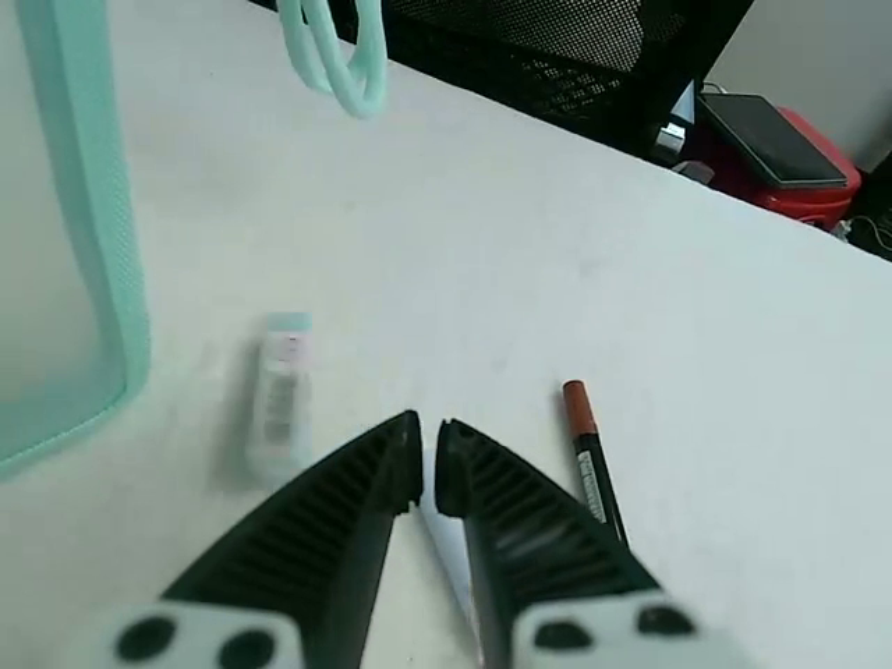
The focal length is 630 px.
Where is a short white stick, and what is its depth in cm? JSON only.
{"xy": [282, 396], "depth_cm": 22.0}
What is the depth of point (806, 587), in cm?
23.8
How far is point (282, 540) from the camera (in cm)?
9.4
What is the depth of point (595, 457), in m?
0.232
